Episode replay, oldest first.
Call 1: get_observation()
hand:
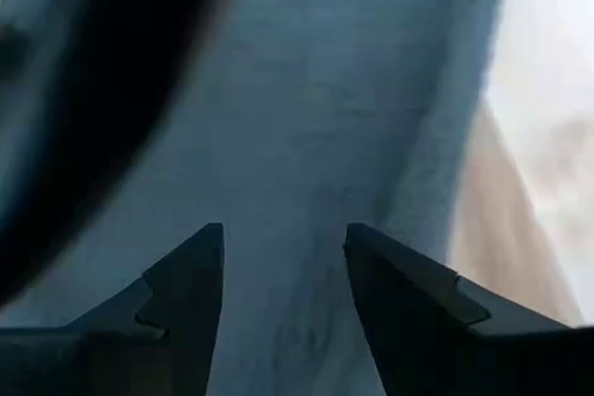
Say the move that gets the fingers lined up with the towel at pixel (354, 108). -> Slide 0.032m to the right and 0.021m up.
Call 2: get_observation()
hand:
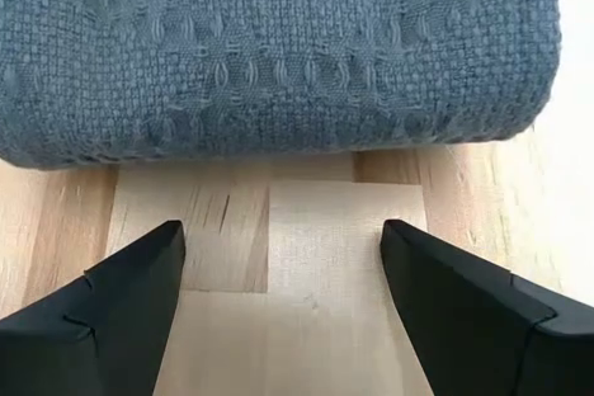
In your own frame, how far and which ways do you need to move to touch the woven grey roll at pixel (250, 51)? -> I'd say 0.011m to the left, 0.049m up and 0.008m back.
